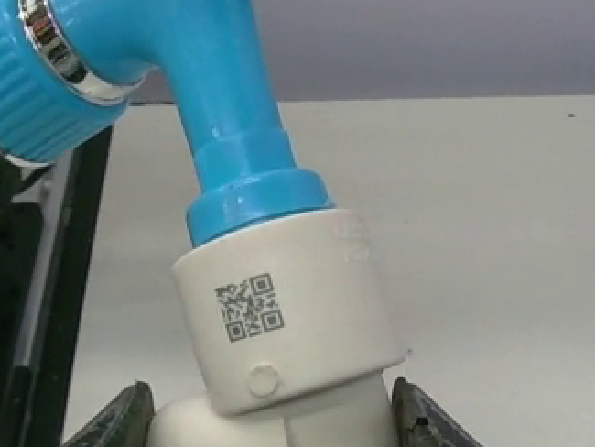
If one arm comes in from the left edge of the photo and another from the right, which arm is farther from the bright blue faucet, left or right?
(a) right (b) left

(a) right

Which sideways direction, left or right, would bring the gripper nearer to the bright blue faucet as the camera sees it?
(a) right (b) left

(b) left

